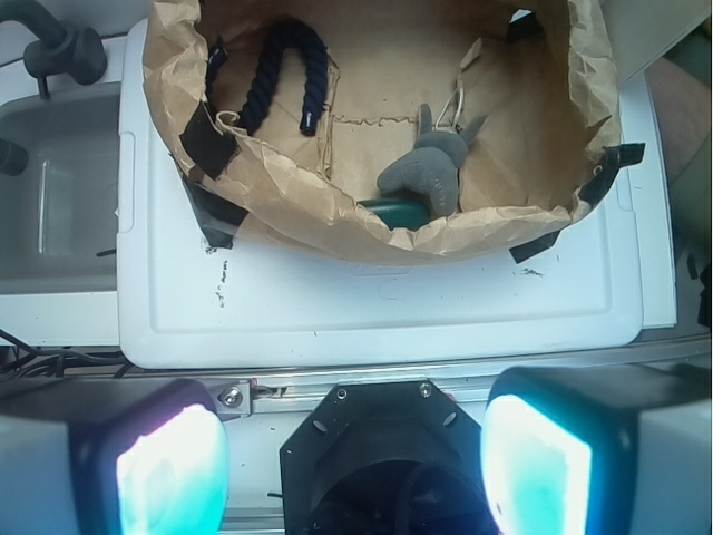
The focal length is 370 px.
Between the grey bin located at [55, 201] and the gray animal located at [430, 169], the one more in the foreground is the gray animal.
Along the optical axis, the white lid located at [379, 305] lies beyond the surface at [273, 176] by 11.5 centimetres.
Looking through the camera, the surface at [138, 85] is about 29.1 centimetres away.
Along the camera's viewing axis, the surface at [140, 371] is 27.5 centimetres out.
